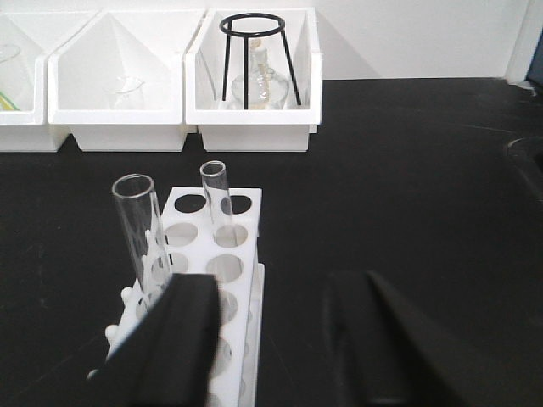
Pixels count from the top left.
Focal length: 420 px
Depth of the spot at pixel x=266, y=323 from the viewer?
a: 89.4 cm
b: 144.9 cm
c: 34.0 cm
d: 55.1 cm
c
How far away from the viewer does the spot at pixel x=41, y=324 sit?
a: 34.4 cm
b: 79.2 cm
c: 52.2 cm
a
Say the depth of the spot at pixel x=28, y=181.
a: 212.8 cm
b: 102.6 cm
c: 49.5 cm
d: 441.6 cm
c
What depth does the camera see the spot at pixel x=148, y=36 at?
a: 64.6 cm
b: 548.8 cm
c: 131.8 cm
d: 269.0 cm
a
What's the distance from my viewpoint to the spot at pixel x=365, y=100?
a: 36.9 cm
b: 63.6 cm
b
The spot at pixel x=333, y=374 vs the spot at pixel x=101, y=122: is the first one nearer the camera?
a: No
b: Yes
b
